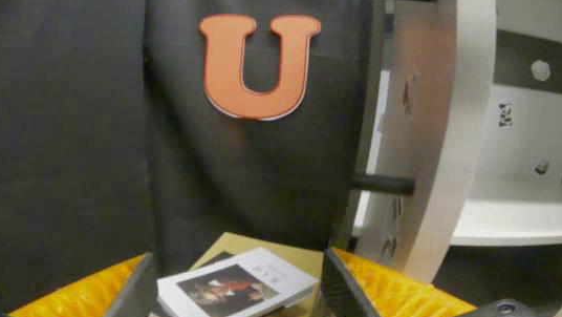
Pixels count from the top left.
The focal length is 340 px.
* **lens-to-spot at pixel (127, 44) distance (millimeters):** 708
* **lens-to-spot at pixel (43, 197) distance (millimeters):** 626
* **lens-to-spot at pixel (20, 58) distance (millimeters):** 493
* **lens-to-spot at pixel (244, 272) distance (millimeters):** 610
* **lens-to-spot at pixel (175, 267) distance (millimeters):** 1066
